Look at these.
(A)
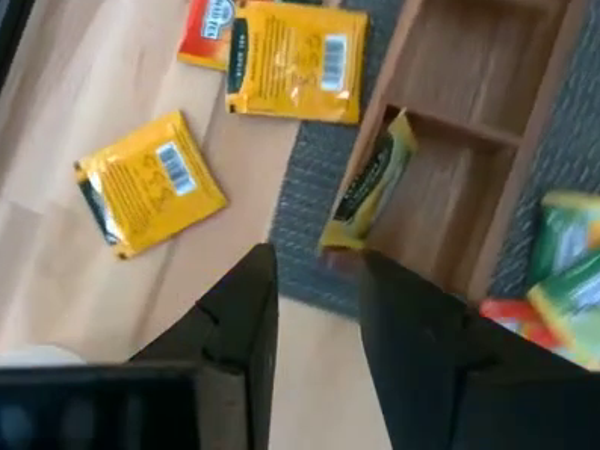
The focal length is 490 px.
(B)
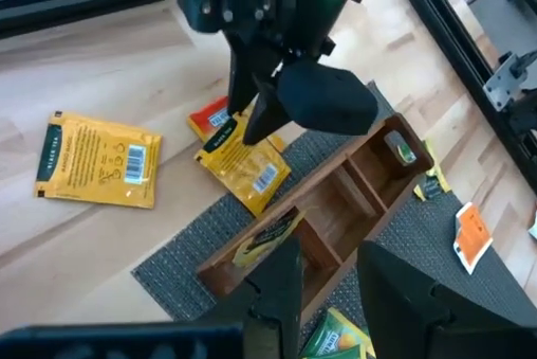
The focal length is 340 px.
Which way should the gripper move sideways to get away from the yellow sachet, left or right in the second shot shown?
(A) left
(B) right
B
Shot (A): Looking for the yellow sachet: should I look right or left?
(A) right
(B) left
B
